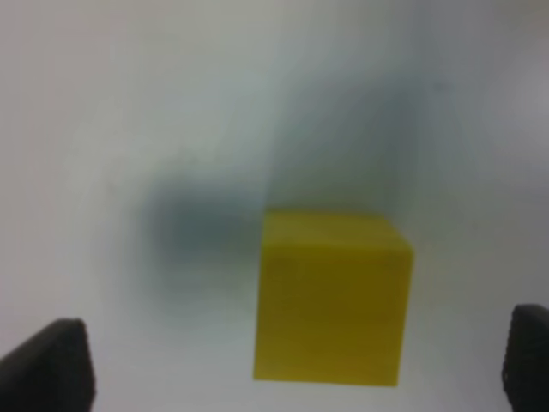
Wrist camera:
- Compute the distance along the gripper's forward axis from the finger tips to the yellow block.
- approx. 12 mm
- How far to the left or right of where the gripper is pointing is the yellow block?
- right: 11 mm
